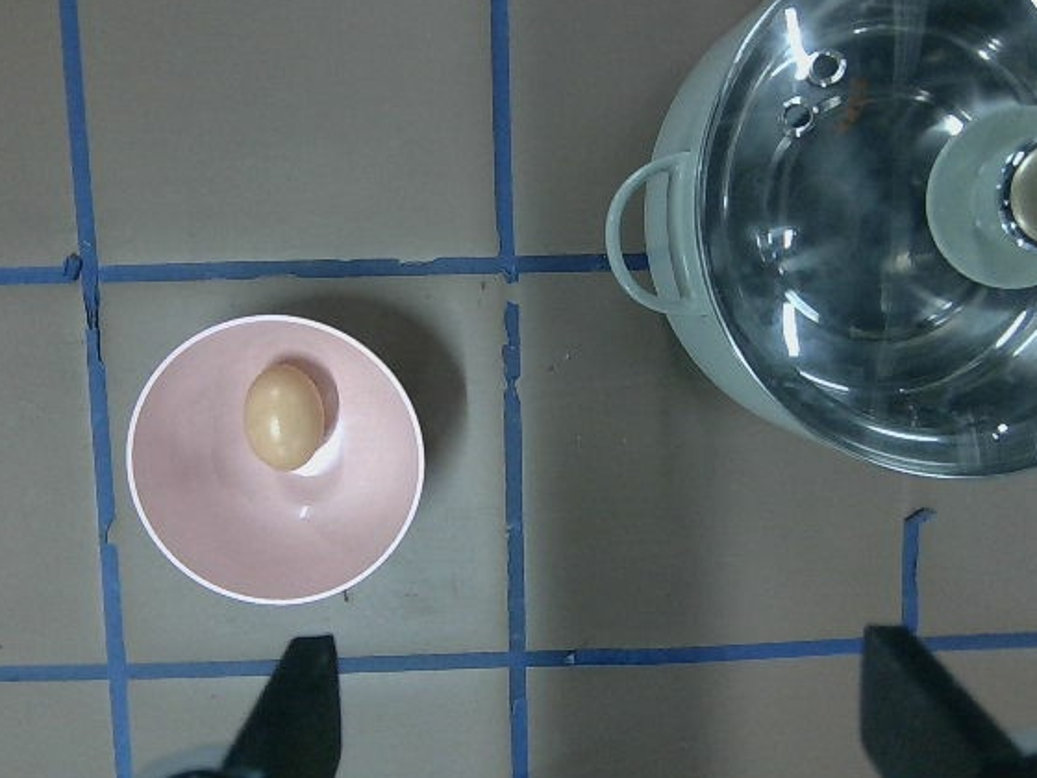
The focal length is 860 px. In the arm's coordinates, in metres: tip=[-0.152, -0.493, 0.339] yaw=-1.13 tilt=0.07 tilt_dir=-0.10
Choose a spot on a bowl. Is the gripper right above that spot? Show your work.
Bowl: pixel (300, 539)
Going straight down, the gripper lands at: (533, 414)
Gap right in the picture ≈ -0.130 m
Gap up in the picture ≈ -0.062 m
Picture right, in the arm's axes = (cos(yaw), sin(yaw)) = (cos(-1.13), sin(-1.13)) = (0.427, -0.904)
Picture up, in the arm's axes = (-sin(yaw), cos(yaw)) = (0.904, 0.427)
Move = gap right × picture right + gap up × picture up = -0.130 × (0.427, -0.904) + (-0.062) × (0.904, 0.427) = (-0.112, 0.091) m
New position = tip + move = (-0.152, -0.493) + (-0.112, 0.091) = (-0.264, -0.402) m
Distance to move = √((-0.112)² + 0.091²) = 0.144 m
Lined up (within 0.02 m)? 0.144 ≥ 0.02, so no
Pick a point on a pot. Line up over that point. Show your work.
Pot: pixel (669, 199)
Going straight down, the gripper lands at: (533, 414)
Gap right in the picture ≈ 0.057 m
Gap up in the picture ≈ 0.110 m
Picture right, in the arm's axes = (cos(yaw), sin(yaw)) = (cos(-1.13), sin(-1.13)) = (0.427, -0.904)
Picture up, in the arm's axes = (-sin(yaw), cos(yaw)) = (0.904, 0.427)
Move = gap right × picture right + gap up × picture up = 0.057 × (0.427, -0.904) + 0.110 × (0.904, 0.427) = (0.124, -0.005) m
New position = tip + move = (-0.152, -0.493) + (0.124, -0.005) = (-0.028, -0.498) m
Distance to move = √(0.124² + (-0.005)²) = 0.124 m
Lined up before the move (within 0.02 m)? 0.124 ≥ 0.02, so no
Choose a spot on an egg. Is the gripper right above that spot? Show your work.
Egg: pixel (282, 417)
Going straight down, the gripper lands at: (533, 414)
Gap right in the picture ≈ -0.135 m
Gap up in the picture ≈ 0.006 m
Picture right, in the arm's axes = (cos(yaw), sin(yaw)) = (cos(-1.13), sin(-1.13)) = (0.427, -0.904)
Picture up, in the arm's axes = (-sin(yaw), cos(yaw)) = (0.904, 0.427)
Move = gap right × picture right + gap up × picture up = -0.135 × (0.427, -0.904) + 0.006 × (0.904, 0.427) = (-0.052, 0.125) m
New position = tip + move = (-0.152, -0.493) + (-0.052, 0.125) = (-0.204, -0.368) m
Distance to move = √((-0.052)² + 0.125²) = 0.135 m
Lined up (within 0.02 m)? 0.135 ≥ 0.02, so no
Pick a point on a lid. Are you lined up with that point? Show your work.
Lid: pixel (856, 273)
Going straight down, the gripper lands at: (533, 414)
Gap right in the picture ≈ 0.172 m
Gap up in the picture ≈ 0.078 m
Picture right, in the arm's axes = (cos(yaw), sin(yaw)) = (cos(-1.13), sin(-1.13)) = (0.427, -0.904)
Picture up, in the arm's axes = (-sin(yaw), cos(yaw)) = (0.904, 0.427)
Move = gap right × picture right + gap up × picture up = 0.172 × (0.427, -0.904) + 0.078 × (0.904, 0.427) = (0.144, -0.122) m
New position = tip + move = (-0.152, -0.493) + (0.144, -0.122) = (-0.008, -0.615) m
Distance to move = √(0.144² + (-0.122)²) = 0.189 m
Lined up (within 0.02 m)? 0.189 ≥ 0.02, so no
